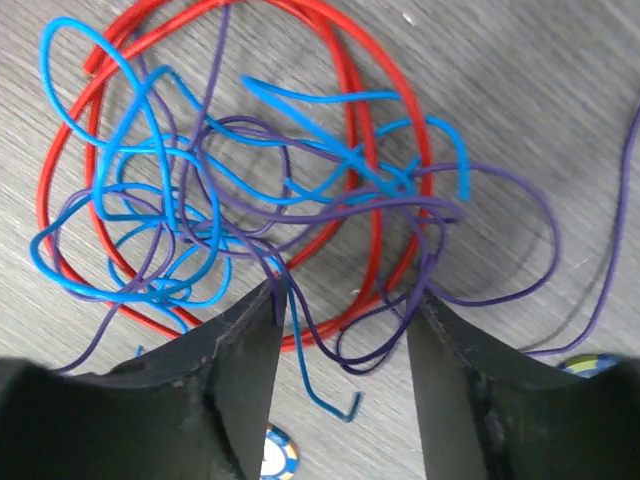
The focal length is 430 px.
Measured point to point, the surface at column 316, row 344 and the surface at column 183, row 318 are 0.06 metres apart.
The surface at column 110, row 205 has a depth from the camera of 0.17 metres.
The camera's distance to the surface at column 562, row 174 comes out to 0.12 metres.
The camera's distance to the surface at column 183, row 318 comes out to 0.18 metres.
